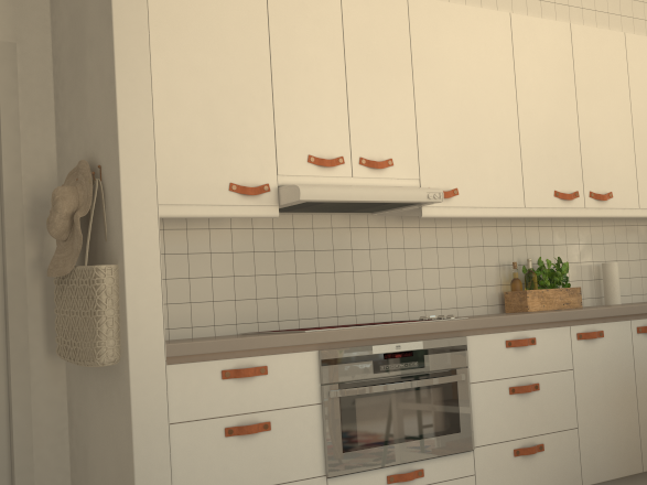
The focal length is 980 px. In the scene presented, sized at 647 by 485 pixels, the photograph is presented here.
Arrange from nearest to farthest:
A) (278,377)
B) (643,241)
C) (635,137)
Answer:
(278,377) → (635,137) → (643,241)

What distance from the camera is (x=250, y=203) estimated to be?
3676 mm

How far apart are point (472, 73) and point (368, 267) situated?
982 mm

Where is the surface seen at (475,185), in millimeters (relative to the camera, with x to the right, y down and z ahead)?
(672, -251, 4276)

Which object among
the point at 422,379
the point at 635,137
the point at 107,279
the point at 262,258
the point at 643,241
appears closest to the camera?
the point at 107,279

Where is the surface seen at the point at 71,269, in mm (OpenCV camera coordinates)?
(-819, 88, 3275)

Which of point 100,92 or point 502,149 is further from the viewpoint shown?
point 502,149

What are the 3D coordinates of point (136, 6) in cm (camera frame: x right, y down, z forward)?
(-60, -76, 321)

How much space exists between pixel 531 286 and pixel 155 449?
2185 millimetres

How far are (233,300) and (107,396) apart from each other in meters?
0.84

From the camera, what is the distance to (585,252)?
508cm

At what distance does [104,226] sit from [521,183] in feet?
6.60

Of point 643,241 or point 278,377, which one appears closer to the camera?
point 278,377

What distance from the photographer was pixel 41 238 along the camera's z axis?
3.60 metres

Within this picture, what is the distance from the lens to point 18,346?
138 inches

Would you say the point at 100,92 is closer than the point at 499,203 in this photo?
Yes

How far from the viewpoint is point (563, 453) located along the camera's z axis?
4107 mm

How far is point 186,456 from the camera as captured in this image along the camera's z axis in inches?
127

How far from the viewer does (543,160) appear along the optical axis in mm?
4515

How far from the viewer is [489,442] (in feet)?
12.8

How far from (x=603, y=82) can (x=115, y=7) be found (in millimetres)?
2619

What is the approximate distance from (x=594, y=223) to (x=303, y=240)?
182cm

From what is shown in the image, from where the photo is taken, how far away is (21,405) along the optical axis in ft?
11.5
